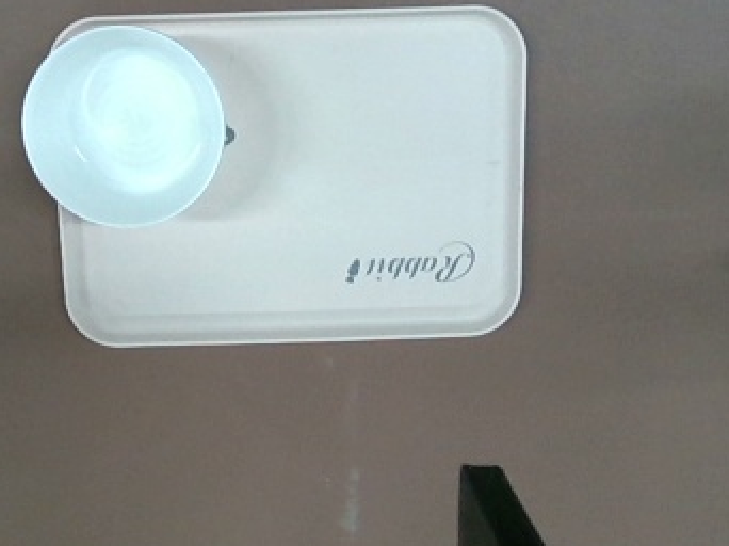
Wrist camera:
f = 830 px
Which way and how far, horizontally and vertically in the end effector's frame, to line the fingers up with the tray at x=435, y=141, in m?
right by 0.118 m / up by 0.048 m
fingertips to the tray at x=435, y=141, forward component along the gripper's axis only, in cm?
around 38.5 cm
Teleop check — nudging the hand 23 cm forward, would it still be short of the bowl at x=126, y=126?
yes
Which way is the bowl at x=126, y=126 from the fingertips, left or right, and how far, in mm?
left by 82 mm
